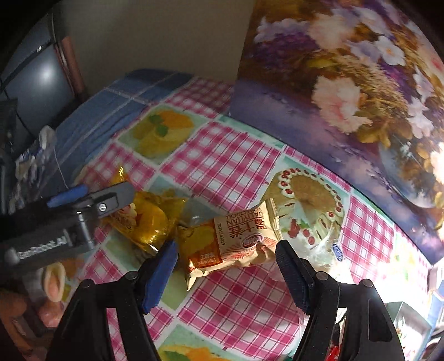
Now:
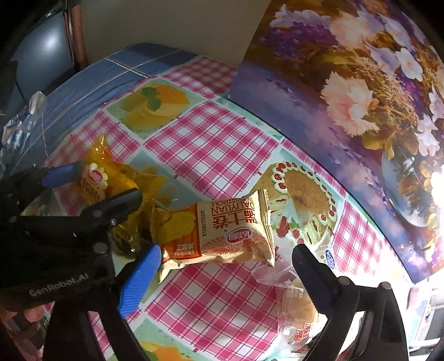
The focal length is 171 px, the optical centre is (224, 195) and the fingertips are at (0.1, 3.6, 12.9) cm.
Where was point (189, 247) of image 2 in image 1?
[211, 255]
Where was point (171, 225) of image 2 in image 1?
[193, 239]
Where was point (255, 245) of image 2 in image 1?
[267, 248]
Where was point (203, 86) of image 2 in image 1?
[204, 107]
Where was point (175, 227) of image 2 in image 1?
[197, 240]
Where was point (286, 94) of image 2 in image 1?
[282, 105]
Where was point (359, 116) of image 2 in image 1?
[351, 113]
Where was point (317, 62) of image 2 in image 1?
[304, 70]
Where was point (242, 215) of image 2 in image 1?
[253, 223]
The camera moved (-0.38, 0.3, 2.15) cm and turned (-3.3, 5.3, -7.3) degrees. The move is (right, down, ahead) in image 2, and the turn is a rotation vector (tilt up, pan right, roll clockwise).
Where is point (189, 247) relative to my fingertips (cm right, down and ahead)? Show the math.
Same point in image 1: (211, 255)
Lens distortion: small
With the camera's turn undone = (211, 255) rotated by (3.3, -5.3, 7.3) degrees = (188, 242)
Shift in y = 242 − 247 = -5 px, too small to triangulate
Estimated depth ≈ 11.4 cm
Right of the camera ≈ -2.5 cm
Down from the camera ≈ 3.6 cm
From the fingertips = (right, down, depth) − fingertips = (-2.5, 3.6, 11.4) − (0.1, 3.6, 12.9) = (-2.6, 0.0, -1.5) cm
Would closing now pinch that exact spot? maybe
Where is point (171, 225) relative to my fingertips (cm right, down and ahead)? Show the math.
Same point in image 1: (193, 239)
Lens distortion: small
With the camera's turn undone = (193, 239) rotated by (3.3, -5.3, 7.3) degrees = (172, 224)
Shift in x = 172 − 171 = 1 px, too small to triangulate
Estimated depth ≈ 12.4 cm
Right of the camera ≈ -4.1 cm
Down from the camera ≈ 2.3 cm
From the fingertips = (right, down, depth) − fingertips = (-4.1, 2.3, 12.4) − (0.1, 3.6, 12.9) = (-4.2, -1.3, -0.5) cm
Would closing now pinch that exact spot? maybe
